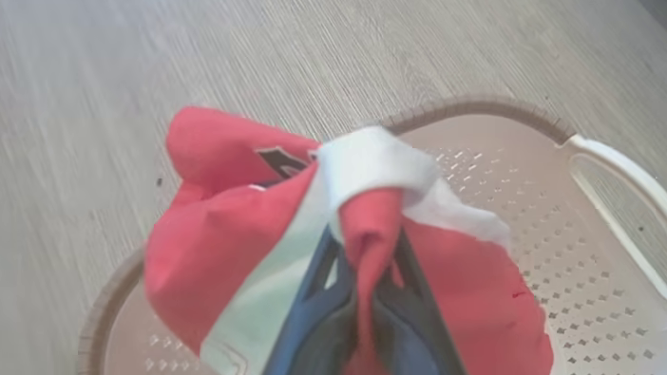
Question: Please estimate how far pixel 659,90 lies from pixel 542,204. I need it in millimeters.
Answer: 263 millimeters

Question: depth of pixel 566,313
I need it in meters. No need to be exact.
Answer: 0.33 meters

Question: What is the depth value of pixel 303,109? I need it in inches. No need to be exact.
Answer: 18 inches

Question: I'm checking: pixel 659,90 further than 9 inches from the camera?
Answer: Yes

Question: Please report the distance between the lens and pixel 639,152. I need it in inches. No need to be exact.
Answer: 16 inches

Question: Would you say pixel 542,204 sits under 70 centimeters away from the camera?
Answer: Yes

